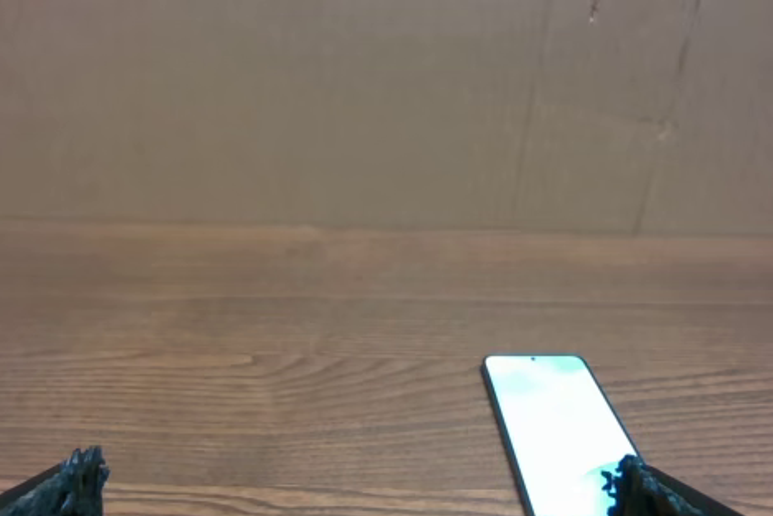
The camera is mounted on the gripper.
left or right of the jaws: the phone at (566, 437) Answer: Right.
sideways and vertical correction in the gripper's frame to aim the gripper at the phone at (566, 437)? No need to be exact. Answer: Right 0.12 m; down 0.15 m.
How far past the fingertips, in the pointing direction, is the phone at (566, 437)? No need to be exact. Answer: Around 0.18 m.
